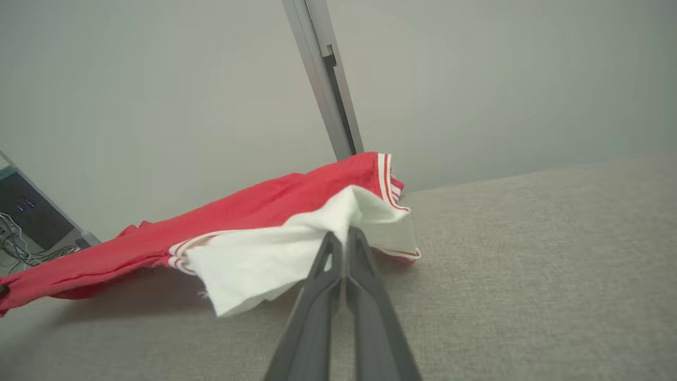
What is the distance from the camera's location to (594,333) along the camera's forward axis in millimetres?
128

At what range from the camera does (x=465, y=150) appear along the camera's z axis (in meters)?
0.535

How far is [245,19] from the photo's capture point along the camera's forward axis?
1.507 feet

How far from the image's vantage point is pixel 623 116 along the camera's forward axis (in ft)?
1.453

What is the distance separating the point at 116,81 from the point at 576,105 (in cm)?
93.5

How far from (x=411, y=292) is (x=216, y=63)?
0.563 m

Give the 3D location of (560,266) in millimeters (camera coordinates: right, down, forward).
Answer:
(145, 36, 165)

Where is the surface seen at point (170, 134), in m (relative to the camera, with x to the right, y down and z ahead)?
(-0.405, -0.186, 0.629)

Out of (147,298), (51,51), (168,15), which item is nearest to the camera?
(147,298)

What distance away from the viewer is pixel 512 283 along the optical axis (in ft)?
0.542

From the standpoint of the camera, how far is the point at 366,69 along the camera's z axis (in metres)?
0.476

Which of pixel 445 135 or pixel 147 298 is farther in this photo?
pixel 445 135

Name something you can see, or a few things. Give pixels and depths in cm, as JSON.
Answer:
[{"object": "metal post", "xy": [322, 79], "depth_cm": 50.3}]

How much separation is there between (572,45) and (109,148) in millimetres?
1031

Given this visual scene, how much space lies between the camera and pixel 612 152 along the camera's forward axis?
484mm

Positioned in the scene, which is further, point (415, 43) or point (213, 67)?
point (213, 67)

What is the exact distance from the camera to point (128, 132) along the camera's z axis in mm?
642

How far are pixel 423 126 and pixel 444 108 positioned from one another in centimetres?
4.9
